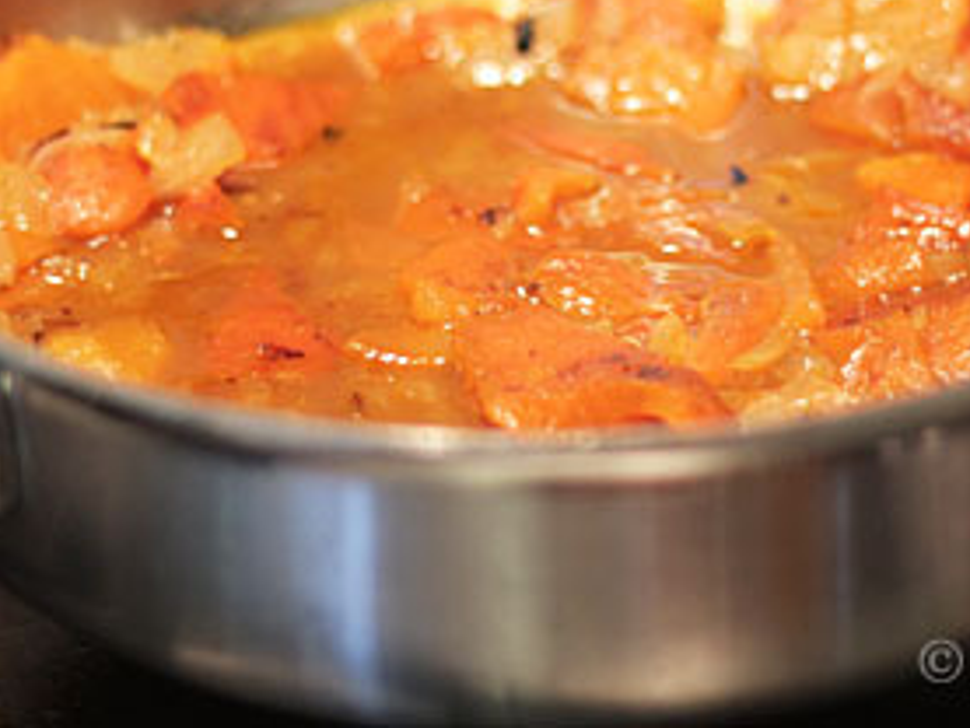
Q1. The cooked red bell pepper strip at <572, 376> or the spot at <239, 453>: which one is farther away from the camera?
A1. cooked red bell pepper strip at <572, 376>

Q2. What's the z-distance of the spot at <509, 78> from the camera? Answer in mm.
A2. 742

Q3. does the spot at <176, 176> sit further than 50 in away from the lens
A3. No.

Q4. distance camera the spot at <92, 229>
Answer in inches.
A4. 27.0

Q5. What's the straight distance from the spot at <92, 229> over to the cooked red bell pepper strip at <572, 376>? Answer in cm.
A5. 11.1

